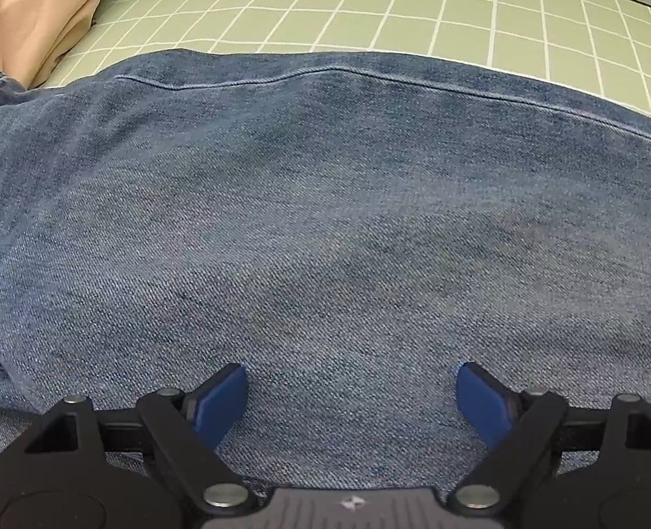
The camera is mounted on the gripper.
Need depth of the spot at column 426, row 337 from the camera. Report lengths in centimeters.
~15.5 centimetres

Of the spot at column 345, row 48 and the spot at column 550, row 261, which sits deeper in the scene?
The spot at column 345, row 48

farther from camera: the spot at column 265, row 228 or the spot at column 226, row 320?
The spot at column 265, row 228

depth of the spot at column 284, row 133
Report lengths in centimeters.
~20.8 centimetres

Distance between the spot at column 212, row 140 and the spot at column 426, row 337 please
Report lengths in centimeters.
~14.2 centimetres

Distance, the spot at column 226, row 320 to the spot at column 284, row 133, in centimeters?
~10.2 centimetres

